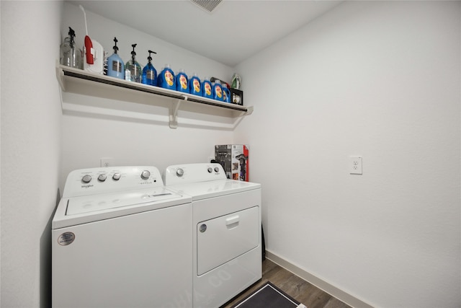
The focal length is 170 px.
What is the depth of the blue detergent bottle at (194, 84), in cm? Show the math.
Edges: (195, 74), (196, 95)
Real span ~ 21.6 cm
Span in the image = sqrt((196 - 195)**2 + (95 - 74)**2) = 21 px
Depth = focal length * real span / span in the image = 170 * 21.6 / 21 = 174.9 cm
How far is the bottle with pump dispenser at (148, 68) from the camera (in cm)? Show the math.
Edges: (150, 49), (149, 84)
Real span ~ 31.8 cm
Span in the image = sqrt((150 - 149)**2 + (84 - 49)**2) = 35 px
Depth = focal length * real span / span in the image = 170 * 31.8 / 35 = 154.5 cm
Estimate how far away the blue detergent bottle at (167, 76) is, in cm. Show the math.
Edges: (166, 65), (166, 88)
Real span ~ 22.1 cm
Span in the image = 88 - 65 = 23 px
Depth = focal length * real span / span in the image = 170 * 22.1 / 23 = 163.3 cm
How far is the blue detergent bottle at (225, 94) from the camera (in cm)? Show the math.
Edges: (225, 84), (227, 102)
Real span ~ 22.2 cm
Span in the image = sqrt((227 - 225)**2 + (102 - 84)**2) = 18 px
Depth = focal length * real span / span in the image = 170 * 22.2 / 18 = 209.7 cm
